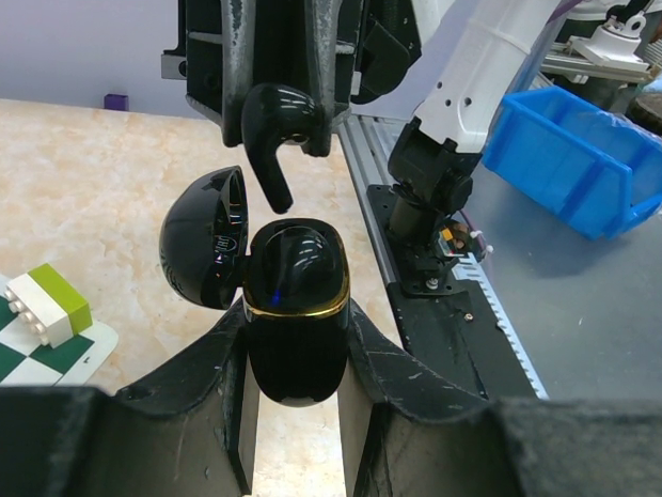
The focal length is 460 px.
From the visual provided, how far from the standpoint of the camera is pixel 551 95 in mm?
784

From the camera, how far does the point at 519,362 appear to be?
1.589 feet

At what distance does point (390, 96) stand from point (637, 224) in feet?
1.401

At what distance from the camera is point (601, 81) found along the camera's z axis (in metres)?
1.317

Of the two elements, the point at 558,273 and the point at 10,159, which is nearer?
the point at 10,159

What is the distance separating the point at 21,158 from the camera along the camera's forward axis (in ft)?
1.785

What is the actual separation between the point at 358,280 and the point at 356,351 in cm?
42.8

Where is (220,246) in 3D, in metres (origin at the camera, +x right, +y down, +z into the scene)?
(-0.023, 0.000, 0.096)

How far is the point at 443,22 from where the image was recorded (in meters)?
0.733

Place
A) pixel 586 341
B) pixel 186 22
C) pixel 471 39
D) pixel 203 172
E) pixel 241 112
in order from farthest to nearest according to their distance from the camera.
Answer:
pixel 203 172
pixel 586 341
pixel 471 39
pixel 186 22
pixel 241 112

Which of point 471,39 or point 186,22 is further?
point 471,39

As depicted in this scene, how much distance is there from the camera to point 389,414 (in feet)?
0.207

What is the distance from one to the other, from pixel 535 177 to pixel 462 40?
1.112ft

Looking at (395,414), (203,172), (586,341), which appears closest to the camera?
(395,414)

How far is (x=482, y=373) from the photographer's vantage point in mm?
463

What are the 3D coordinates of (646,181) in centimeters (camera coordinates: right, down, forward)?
(46.9, -10.0, 71.9)

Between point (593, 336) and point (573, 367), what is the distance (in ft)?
0.212

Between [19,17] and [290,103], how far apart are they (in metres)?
0.740

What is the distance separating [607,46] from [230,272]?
1.515m

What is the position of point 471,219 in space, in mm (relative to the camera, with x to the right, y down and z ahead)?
(193, -40, 655)

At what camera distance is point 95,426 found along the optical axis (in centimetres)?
3.6

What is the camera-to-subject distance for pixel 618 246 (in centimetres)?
68.9
